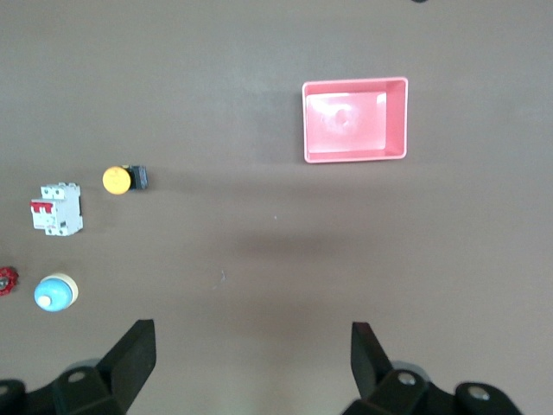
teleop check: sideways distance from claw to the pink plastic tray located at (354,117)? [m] 0.134 metres to the right
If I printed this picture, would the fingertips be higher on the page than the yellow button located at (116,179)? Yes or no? no
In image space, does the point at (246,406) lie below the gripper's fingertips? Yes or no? yes
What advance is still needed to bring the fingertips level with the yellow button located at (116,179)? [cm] about 32.5 centimetres
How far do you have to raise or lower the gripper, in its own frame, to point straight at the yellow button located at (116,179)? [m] 0.065 metres up
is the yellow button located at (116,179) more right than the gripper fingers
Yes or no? no
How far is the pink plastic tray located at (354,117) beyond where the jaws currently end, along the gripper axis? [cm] about 38.2 centimetres
